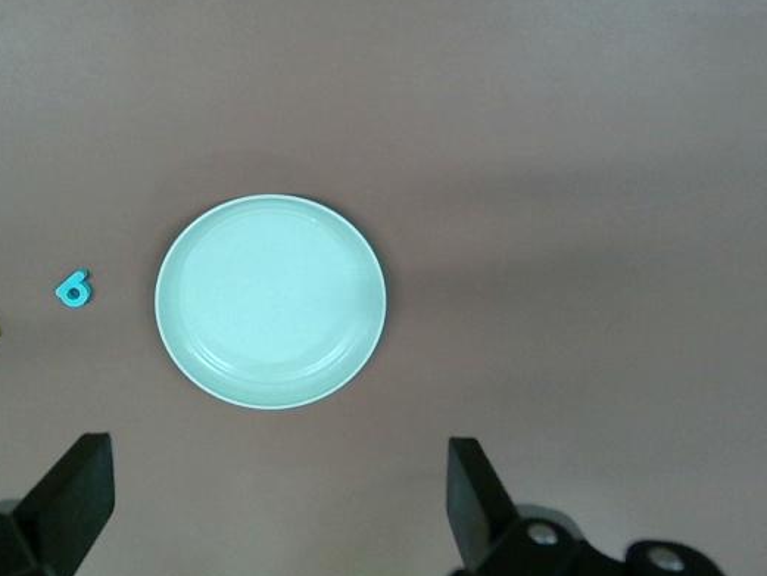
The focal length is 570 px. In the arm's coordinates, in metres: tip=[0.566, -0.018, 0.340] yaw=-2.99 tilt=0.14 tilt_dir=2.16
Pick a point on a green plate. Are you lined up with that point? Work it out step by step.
Green plate: at (271, 301)
Where the gripper would land: (282, 218)
Error right in the picture ≈ -0.012 m
Error up in the picture ≈ -0.075 m
Picture right, in the arm's axes = (cos(yaw), sin(yaw)) = (cos(-2.99), sin(-2.99)) = (-0.989, -0.151)
Picture up, in the arm's axes = (-sin(yaw), cos(yaw)) = (0.151, -0.989)
Move = error right · picture right + error up · picture up = -0.012 · (-0.989, -0.151) + (-0.075) · (0.151, -0.989) = (0.001, 0.076) m
New position = tip + move = (0.566, -0.018) + (0.001, 0.076) = (0.567, 0.058) m
Length of the move = √(0.001² + 0.076²) = 0.076 m
Lined up (within 0.02 m)? 0.076 ≥ 0.02, so no
